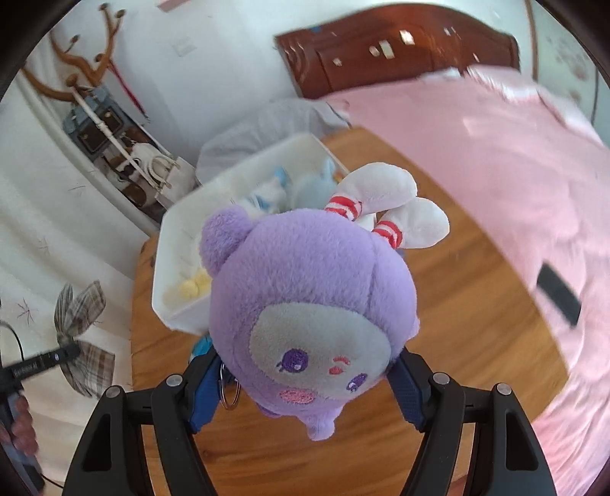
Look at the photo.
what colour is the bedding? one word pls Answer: Pink
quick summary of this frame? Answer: A gripper holds a plush toy above a wooden surface with a white bin on it, next to a bed with a dark wooden headboard.
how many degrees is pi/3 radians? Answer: Pi/3 radians is 60 degrees.
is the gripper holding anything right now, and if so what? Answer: Yes, it has a purple plush toy between its jaws.
How far off is pixel (487,379) from whoever took this picture? (Unit: m) Answer: Approximately 0.175 m
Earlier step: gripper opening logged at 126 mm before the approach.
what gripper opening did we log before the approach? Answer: 126 mm
Which is the more distant of pixel (470,280) and the purple plush toy @ (313,305)? Answer: Pixel (470,280)
